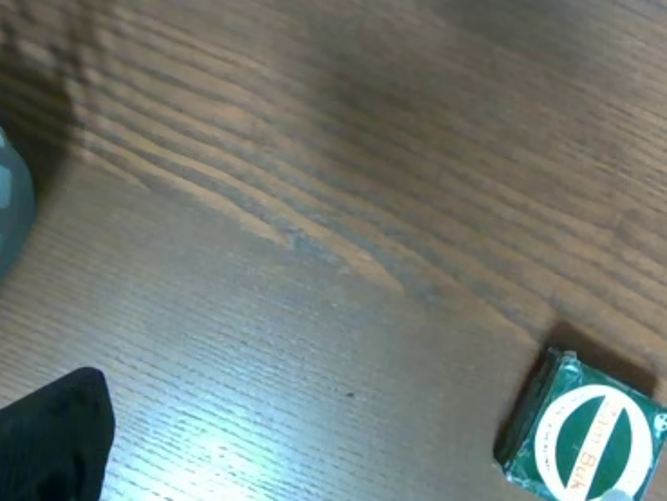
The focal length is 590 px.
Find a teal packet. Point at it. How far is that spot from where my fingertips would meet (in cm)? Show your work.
Where the fingertips would meet: pixel (383, 404), depth ≈ 9.5 cm
Teal packet: pixel (588, 429), depth ≈ 26.8 cm
Ahead = object depth − fingertip depth = 26.8 − 9.5 = 17.3 cm
Right of the fingertips ≈ 9.2 cm
Down from the fingertips ≈ 7.3 cm
Total distance = √(ahead² + right² + down²) = √(17.3² + 9.2² + 7.3²) = 20.9 cm
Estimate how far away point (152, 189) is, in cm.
28.9
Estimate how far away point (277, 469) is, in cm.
27.6
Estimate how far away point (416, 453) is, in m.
0.284
